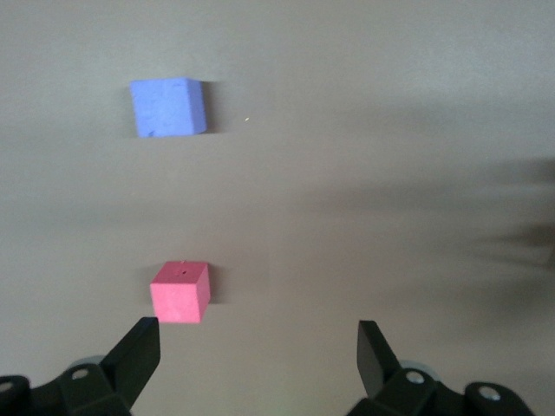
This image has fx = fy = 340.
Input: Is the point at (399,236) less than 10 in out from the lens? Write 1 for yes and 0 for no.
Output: 0
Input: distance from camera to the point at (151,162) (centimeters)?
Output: Depth: 43.2 cm.
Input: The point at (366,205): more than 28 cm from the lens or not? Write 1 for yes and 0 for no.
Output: 1
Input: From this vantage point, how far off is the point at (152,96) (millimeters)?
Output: The point at (152,96) sits about 352 mm away.
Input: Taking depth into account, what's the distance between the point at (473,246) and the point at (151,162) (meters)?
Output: ~0.444 m
